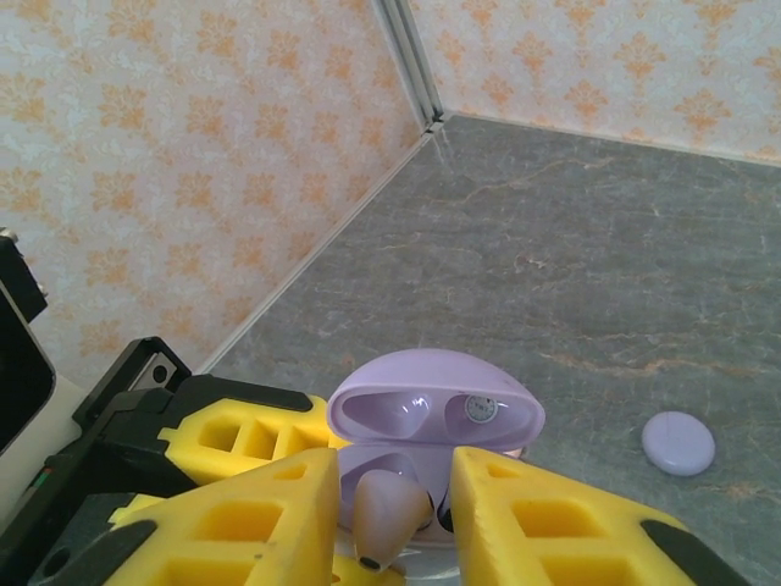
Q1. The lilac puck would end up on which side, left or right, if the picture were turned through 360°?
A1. Right

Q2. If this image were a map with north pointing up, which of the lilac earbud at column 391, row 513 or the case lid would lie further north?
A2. The case lid

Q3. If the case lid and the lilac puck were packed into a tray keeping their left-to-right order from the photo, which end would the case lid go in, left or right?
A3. Left

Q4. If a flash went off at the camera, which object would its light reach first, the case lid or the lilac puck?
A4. The case lid

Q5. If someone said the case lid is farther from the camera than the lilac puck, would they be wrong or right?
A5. Wrong

